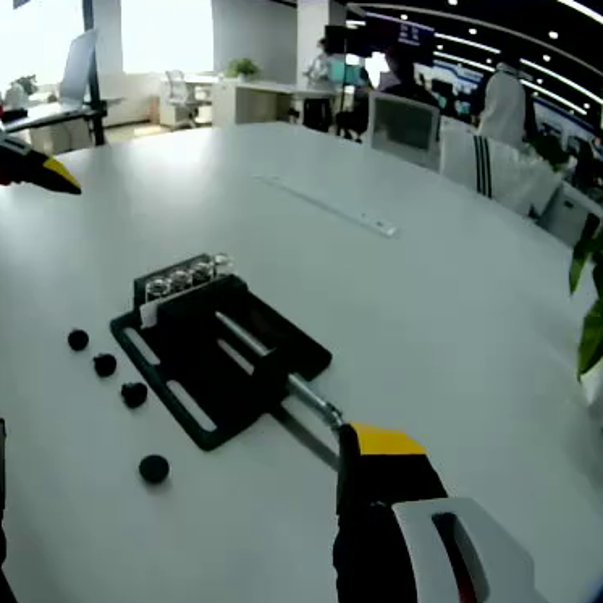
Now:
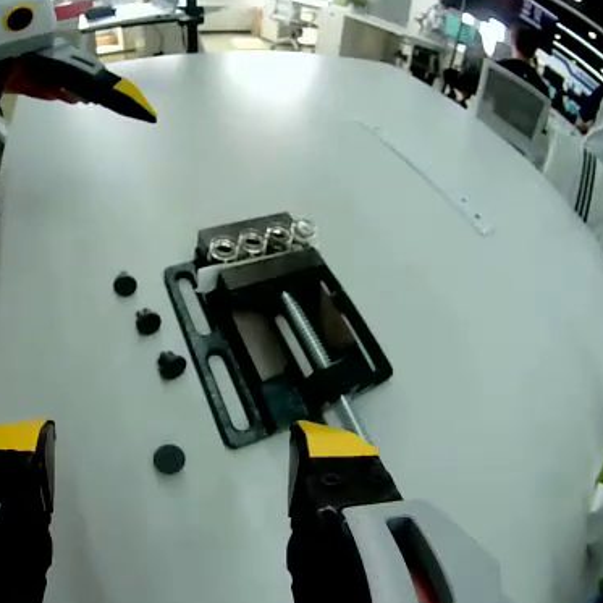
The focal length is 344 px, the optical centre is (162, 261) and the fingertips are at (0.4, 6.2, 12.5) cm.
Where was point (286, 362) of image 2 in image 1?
[233, 367]
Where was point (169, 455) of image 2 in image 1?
[153, 464]
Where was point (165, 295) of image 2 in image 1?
[114, 341]
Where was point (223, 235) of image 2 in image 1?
[156, 277]
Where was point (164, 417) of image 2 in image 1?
[137, 436]
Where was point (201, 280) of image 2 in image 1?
[143, 316]
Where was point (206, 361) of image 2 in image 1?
[163, 385]
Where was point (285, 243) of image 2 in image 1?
[208, 274]
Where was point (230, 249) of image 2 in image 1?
[163, 286]
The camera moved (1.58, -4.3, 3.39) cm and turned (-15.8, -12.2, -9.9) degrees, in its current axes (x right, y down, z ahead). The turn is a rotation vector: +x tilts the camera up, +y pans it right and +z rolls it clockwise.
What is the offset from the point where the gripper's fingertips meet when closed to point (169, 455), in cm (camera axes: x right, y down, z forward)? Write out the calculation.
Same point in image 1: (153, 464)
Lens distortion: noticeable, but triangulation still works here
Without the rotation = (153, 464) rotated by (15.8, 12.2, 9.9) degrees = (200, 355)
Parallax in y = 355 − 455 = -100 px
Pixels from centre = 355 − 261 = 94 px
Depth = (focal length × move down − pixels from centre × move ahead) ÷ parallax = (344 × (-4.3) − 94 × 3.39) ÷ (-100) = (-1479.2 − 318.66) ÷ (-100) = -1797.86 ÷ (-100) = 18.0 cm
Right of the camera ≈ 0.4 cm
Down from the camera ≈ 11.4 cm
Offset = (right, down, depth) − fingertips = (0.4, 11.4, 18.0) − (0.4, 6.2, 12.5) = (0.0, 5.2, 5.5) cm
Would the fingertips close on that exact spot? no
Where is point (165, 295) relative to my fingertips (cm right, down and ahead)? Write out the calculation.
Same point in image 1: (114, 341)
Lens distortion: small
Without the rotation = (114, 341) rotated by (15.8, 12.2, 9.9) degrees = (183, 242)
Parallax in y = 242 − 295 = -53 px
Pixels from centre = 242 − 261 = -19 px
Depth = (focal length × move down − pixels from centre × move ahead) ÷ parallax = (344 × (-4.3) − (-19) × 3.39) ÷ (-53) = (-1479.2 − (-64.41)) ÷ (-53) = -1414.79 ÷ (-53) = 26.7 cm
Right of the camera = (x − centre x) × depth ÷ focal length = (165 − 162) × 26.7 ÷ 344 = 0.2 cm
Down from the camera = (y − centre y) × depth ÷ focal length = (295 − 261) × 26.7 ÷ 344 = 2.6 cm
Offset = (right, down, depth) − fingertips = (0.2, 2.6, 26.7) − (0.4, 6.2, 12.5) = (-0.2, -3.6, 14.2) cm
Would the fingertips close on that exact spot? no
